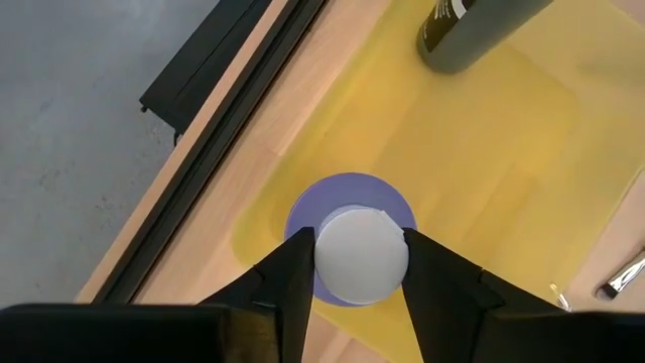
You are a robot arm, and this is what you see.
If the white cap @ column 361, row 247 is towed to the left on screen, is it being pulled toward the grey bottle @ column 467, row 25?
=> no
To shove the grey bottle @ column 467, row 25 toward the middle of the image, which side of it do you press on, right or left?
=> right
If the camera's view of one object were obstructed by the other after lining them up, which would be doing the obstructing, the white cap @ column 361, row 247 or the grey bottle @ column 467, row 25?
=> the white cap
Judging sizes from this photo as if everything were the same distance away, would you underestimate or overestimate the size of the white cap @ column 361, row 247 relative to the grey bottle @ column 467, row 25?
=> overestimate
